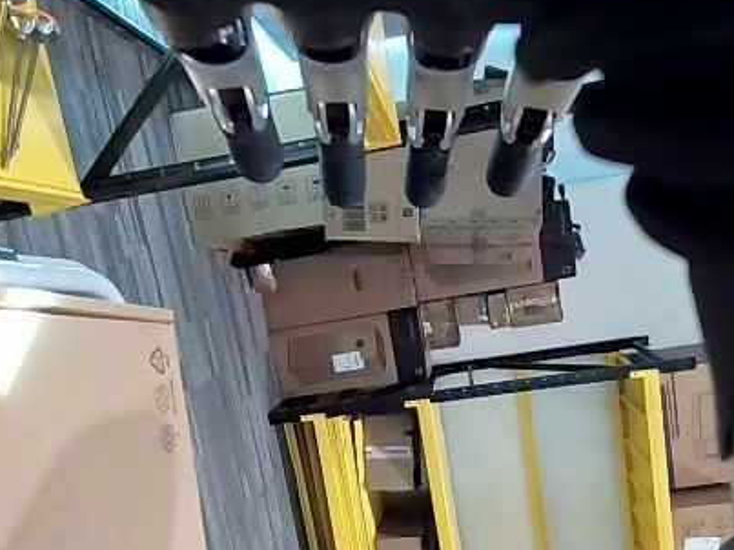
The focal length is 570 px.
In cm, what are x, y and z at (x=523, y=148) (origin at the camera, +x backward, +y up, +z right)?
(-14.9, 3.2, 4.0)

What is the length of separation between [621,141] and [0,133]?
84.9 cm

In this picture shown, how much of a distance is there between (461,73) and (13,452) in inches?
10.53

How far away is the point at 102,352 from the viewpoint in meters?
0.354

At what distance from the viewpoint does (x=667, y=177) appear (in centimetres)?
6.7

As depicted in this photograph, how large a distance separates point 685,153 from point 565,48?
0.054 feet

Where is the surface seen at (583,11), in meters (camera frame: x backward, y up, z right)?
(-0.053, 0.023, 0.019)

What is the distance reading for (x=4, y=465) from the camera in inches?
10.29

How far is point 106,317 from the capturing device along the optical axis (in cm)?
36.7

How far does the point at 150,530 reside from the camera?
0.360 meters

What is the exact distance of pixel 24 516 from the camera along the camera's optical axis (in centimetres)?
26.4

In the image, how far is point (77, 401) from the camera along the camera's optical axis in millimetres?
319

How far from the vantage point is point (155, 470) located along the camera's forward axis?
1.249ft

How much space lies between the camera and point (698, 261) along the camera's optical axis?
0.242 ft

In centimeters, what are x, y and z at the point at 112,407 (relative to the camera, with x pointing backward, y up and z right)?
(-35.1, -8.3, -16.0)
